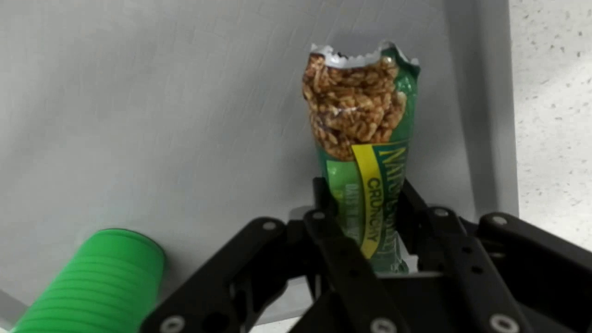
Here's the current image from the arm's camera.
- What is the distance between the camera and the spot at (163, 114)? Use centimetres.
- Approximately 18.3 centimetres
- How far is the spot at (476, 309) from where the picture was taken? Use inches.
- Approximately 2.9 inches
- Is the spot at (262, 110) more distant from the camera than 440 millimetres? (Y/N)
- N
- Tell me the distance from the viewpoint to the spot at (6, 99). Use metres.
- Approximately 0.178 metres
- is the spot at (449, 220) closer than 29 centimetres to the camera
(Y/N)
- Y
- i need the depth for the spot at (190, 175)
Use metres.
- Approximately 0.207 metres
